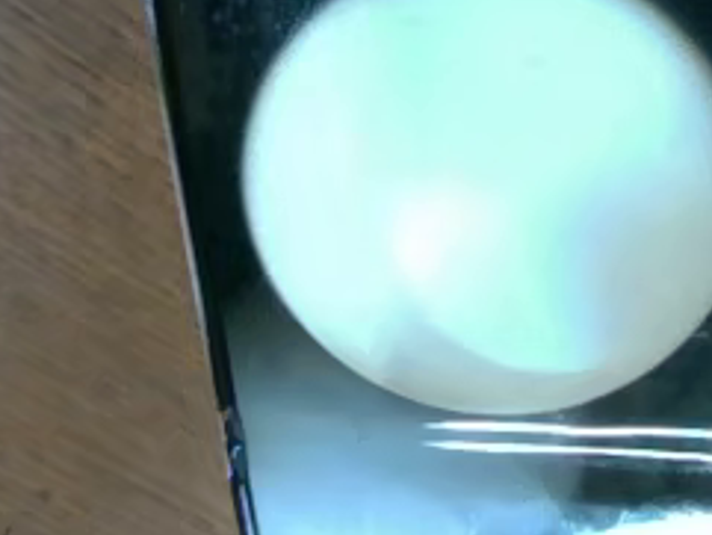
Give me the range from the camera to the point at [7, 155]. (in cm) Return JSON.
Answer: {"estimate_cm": 12.2}
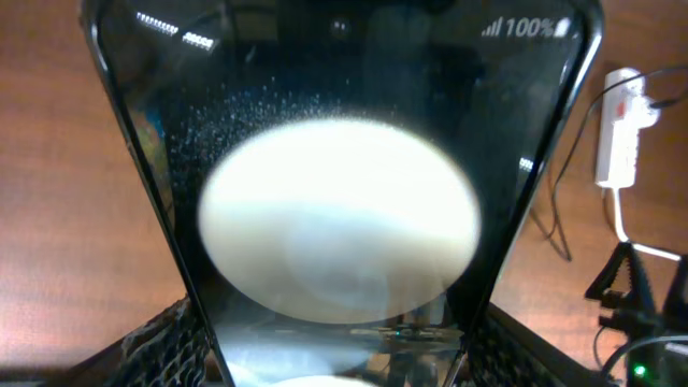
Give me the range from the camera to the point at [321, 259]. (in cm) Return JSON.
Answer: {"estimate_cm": 7.5}
